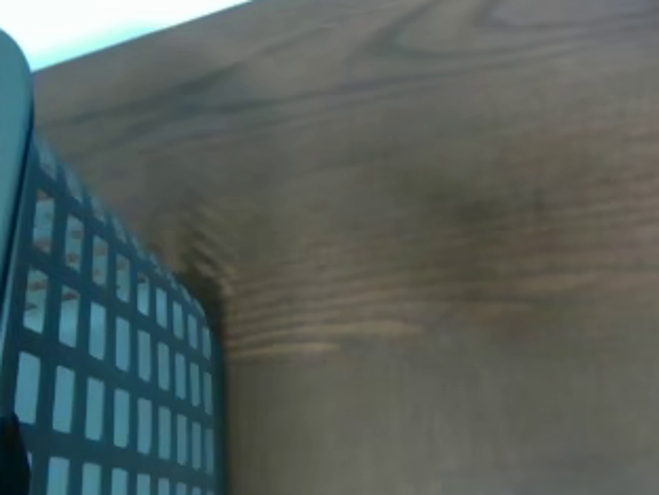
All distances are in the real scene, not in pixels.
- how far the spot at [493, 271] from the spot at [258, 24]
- 33.8cm
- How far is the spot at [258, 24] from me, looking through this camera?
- 64.7cm
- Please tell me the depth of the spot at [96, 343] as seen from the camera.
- 32.8cm
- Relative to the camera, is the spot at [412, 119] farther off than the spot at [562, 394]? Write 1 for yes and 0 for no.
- 1
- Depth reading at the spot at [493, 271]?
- 47.9cm
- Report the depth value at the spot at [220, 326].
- 53.2cm
